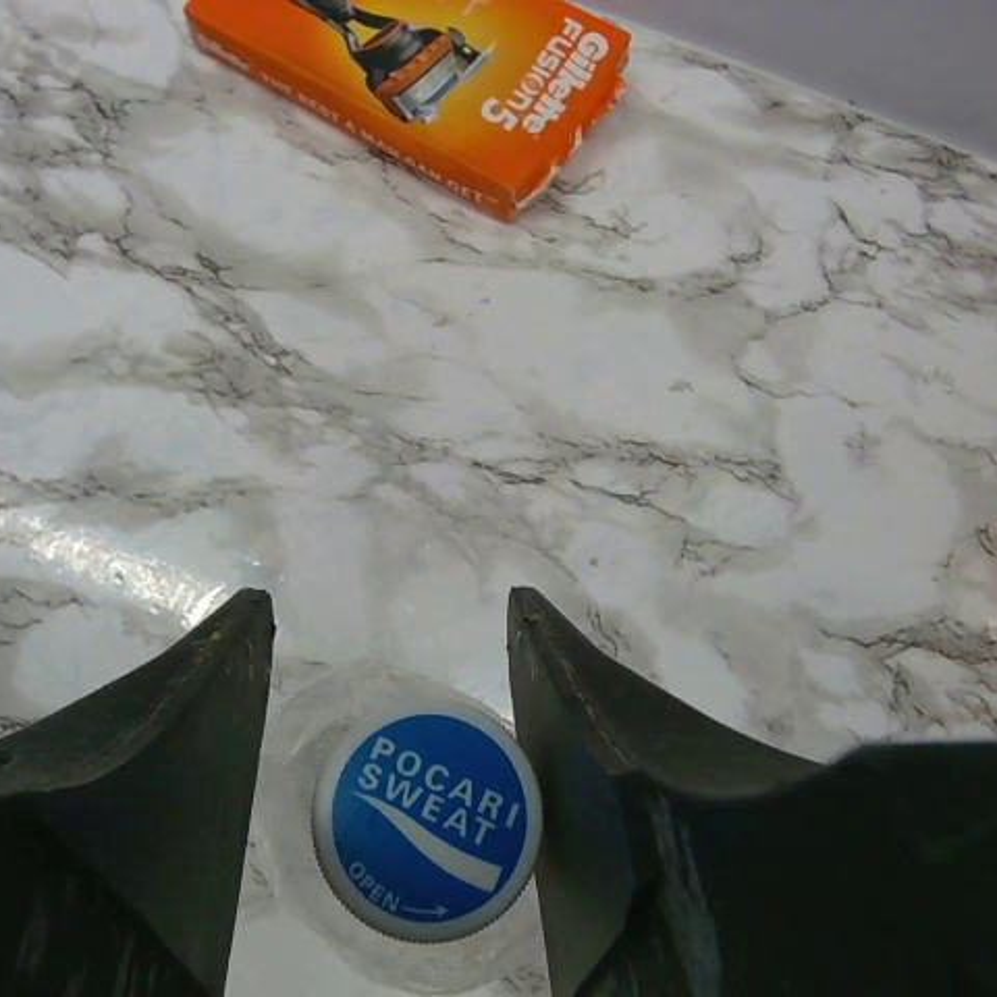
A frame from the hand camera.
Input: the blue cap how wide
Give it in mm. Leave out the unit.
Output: 27
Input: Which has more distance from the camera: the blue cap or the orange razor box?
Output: orange razor box
